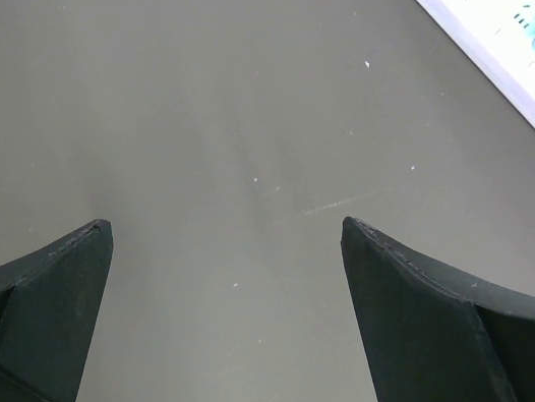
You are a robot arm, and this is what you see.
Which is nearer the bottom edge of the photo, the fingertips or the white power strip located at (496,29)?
The fingertips.
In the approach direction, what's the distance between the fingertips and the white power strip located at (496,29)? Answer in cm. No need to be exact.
26 centimetres.
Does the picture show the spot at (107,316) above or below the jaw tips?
Below.
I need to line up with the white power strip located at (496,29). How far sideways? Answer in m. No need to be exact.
0.25 metres right.
